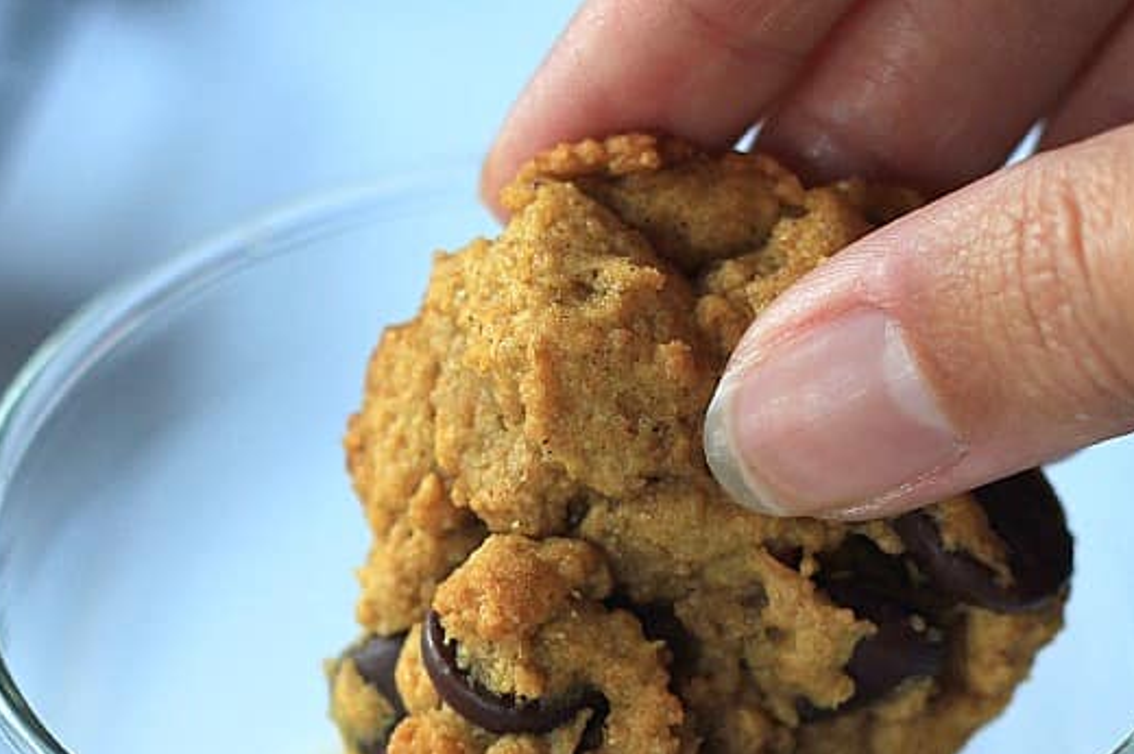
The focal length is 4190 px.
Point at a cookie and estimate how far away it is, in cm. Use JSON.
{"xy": [646, 585], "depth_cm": 27.3}
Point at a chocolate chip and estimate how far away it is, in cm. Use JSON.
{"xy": [498, 702], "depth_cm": 26.5}
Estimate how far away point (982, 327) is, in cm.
25.4
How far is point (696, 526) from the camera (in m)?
0.270
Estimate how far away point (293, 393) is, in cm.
33.0
